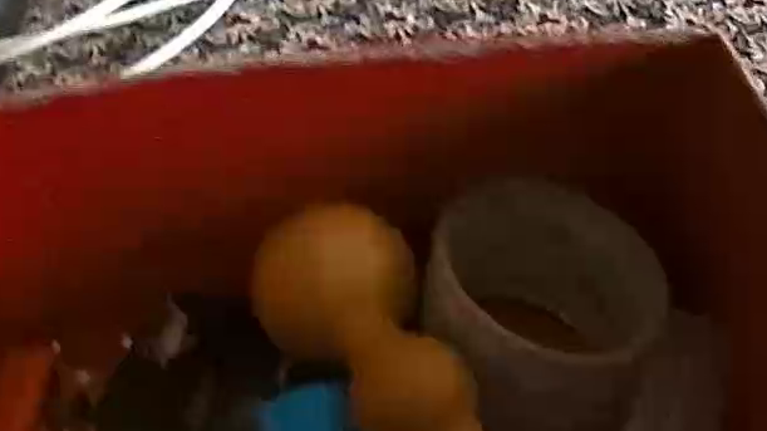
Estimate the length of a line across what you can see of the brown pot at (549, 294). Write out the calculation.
Real size ≈ 7.5 cm
Opposite edges: (425, 275), (643, 371)
Size in pixels = √((643 − 425)² + (371 − 275)²) = 238 px
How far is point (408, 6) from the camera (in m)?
0.506
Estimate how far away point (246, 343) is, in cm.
34.2
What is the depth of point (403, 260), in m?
0.303
